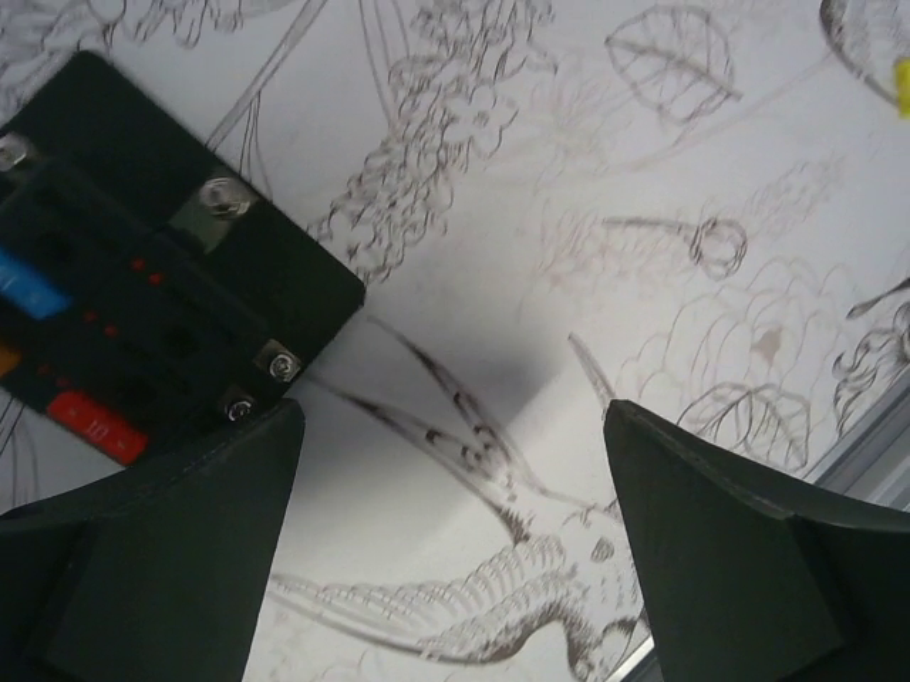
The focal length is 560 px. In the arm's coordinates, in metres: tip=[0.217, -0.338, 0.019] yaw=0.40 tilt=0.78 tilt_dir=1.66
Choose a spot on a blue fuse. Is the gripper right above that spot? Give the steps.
Blue fuse: pixel (26, 287)
Where the gripper would land: (419, 396)
Error right in the image ≈ -0.087 m
Error up in the image ≈ 0.033 m
Image right, in the arm's axes = (cos(yaw), sin(yaw)) = (cos(0.40), sin(0.40)) = (0.921, 0.389)
Image up, in the arm's axes = (-sin(yaw), cos(yaw)) = (-0.389, 0.921)
Move = error right * image right + error up * image up = -0.087 * (0.921, 0.389) + 0.033 * (-0.389, 0.921) = (-0.093, -0.003) m
New position = tip + move = (0.217, -0.338) + (-0.093, -0.003) = (0.124, -0.341) m
Distance to move = sqrt((-0.093)^2 + (-0.003)^2) = 0.093 m
Lined up (within 0.02 m)? 0.093 >= 0.02, so no
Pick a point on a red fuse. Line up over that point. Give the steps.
Red fuse: pixel (74, 411)
Where the gripper would land: (419, 396)
Error right in the image ≈ -0.081 m
Error up in the image ≈ 0.007 m (measured in the arm's xy plane; from this camera angle, the point appears below the landing spot)
Image right, in the arm's axes = (cos(yaw), sin(yaw)) = (cos(0.40), sin(0.40)) = (0.921, 0.389)
Image up, in the arm's axes = (-sin(yaw), cos(yaw)) = (-0.389, 0.921)
Move = error right * image right + error up * image up = -0.081 * (0.921, 0.389) + 0.007 * (-0.389, 0.921) = (-0.077, -0.025) m
New position = tip + move = (0.217, -0.338) + (-0.077, -0.025) = (0.140, -0.363) m
Distance to move = sqrt((-0.077)^2 + (-0.025)^2) = 0.081 m
Already lined up (within 0.02 m)? 0.081 >= 0.02, so no
